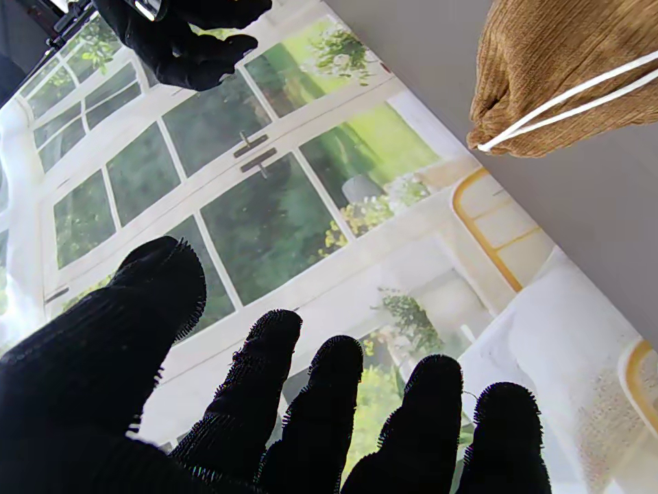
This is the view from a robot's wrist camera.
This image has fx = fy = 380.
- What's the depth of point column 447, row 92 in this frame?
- Point column 447, row 92 sits about 528 mm away.
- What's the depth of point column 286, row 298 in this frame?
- Point column 286, row 298 sits about 587 mm away.
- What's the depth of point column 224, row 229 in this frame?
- Point column 224, row 229 sits about 632 mm away.
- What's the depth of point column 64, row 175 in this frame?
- Point column 64, row 175 sits about 795 mm away.
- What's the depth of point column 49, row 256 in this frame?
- Point column 49, row 256 sits about 725 mm away.
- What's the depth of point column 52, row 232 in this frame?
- Point column 52, row 232 sits about 746 mm away.
